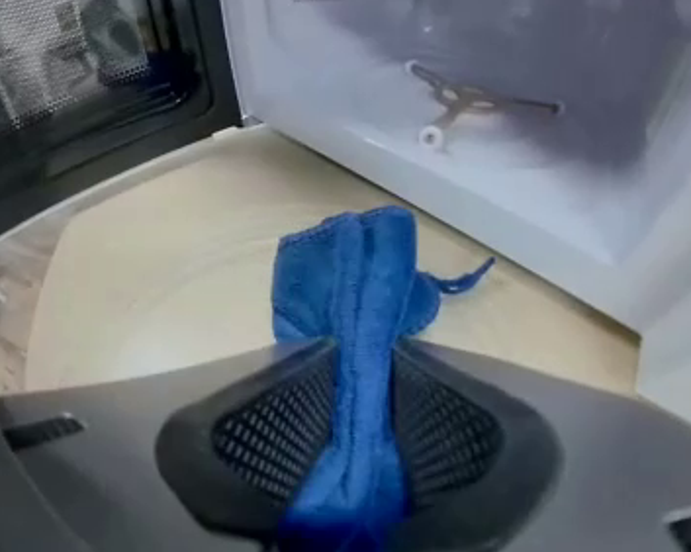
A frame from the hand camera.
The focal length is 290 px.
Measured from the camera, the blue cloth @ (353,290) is 115 millimeters away.
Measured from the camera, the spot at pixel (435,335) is 148 millimeters away.
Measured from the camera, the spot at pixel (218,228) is 188 millimeters away.
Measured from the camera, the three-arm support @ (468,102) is 205 millimeters away.
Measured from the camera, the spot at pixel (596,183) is 148 millimeters away.
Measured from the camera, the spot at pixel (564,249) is 123 millimeters away.
